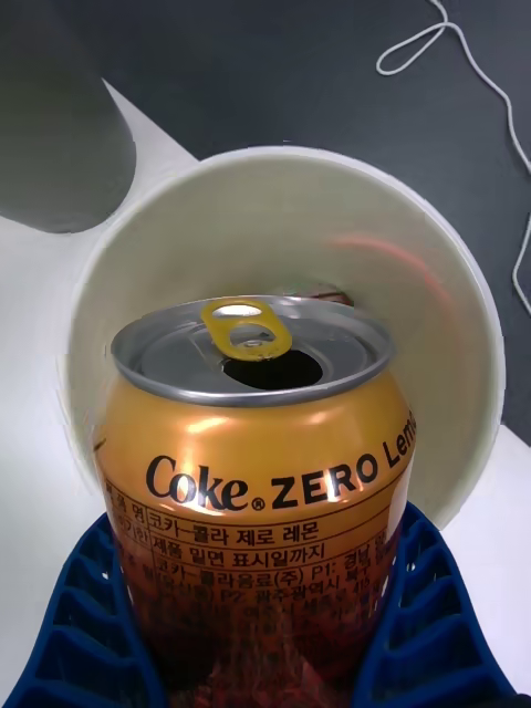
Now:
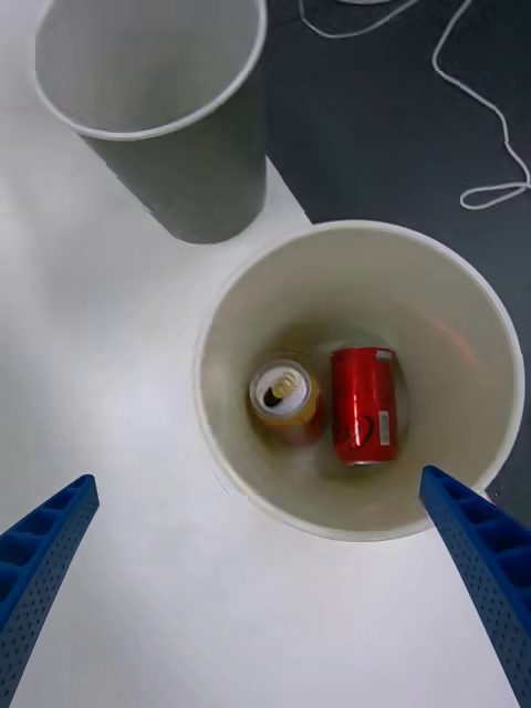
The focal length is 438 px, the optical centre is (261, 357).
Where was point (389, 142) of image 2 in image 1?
[281, 24]
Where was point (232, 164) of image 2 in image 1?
[54, 123]
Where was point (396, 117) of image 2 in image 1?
out of view
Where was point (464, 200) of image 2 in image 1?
[381, 66]
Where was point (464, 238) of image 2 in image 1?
[393, 110]
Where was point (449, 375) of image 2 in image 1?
[400, 308]
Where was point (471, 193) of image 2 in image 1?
[388, 53]
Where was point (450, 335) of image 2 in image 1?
[385, 263]
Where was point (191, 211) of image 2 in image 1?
[39, 199]
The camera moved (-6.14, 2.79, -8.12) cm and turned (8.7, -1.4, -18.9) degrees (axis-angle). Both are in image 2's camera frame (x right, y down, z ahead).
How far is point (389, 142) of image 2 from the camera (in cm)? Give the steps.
Same point in image 1: (281, 24)
Lens distortion: too large to triangulate
Estimated depth: about 142.0 cm
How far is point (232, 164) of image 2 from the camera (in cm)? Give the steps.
Same point in image 1: (54, 123)
Lens distortion: small
Without the rotation = (54, 123) rotated by (-8.7, 1.4, 18.9) degrees = (151, 156)
Disparity in x = 151 - 232 = -81 px
Pixels from centre = 151 - 261 = -110 px
Depth = (focal length * move right - pixels from centre * move ahead) / disparity = (438 * (-6.14) - (-110) * (-8.12)) / (-81) = (-2689.32 - 893.2) / (-81) = -3582.52 / (-81) = 44.2 cm
